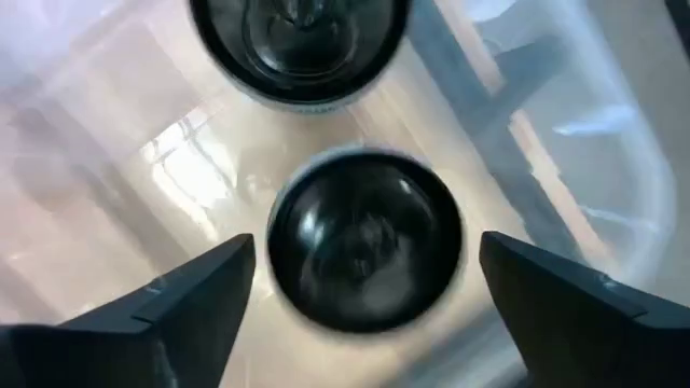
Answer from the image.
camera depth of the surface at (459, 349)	11 inches
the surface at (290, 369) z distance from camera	11 inches
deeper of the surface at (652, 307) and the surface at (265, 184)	the surface at (265, 184)
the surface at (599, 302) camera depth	3 inches
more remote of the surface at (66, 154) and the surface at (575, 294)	the surface at (66, 154)
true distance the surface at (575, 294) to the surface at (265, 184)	8 inches
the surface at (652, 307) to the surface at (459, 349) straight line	10 inches
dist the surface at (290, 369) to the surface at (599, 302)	10 inches
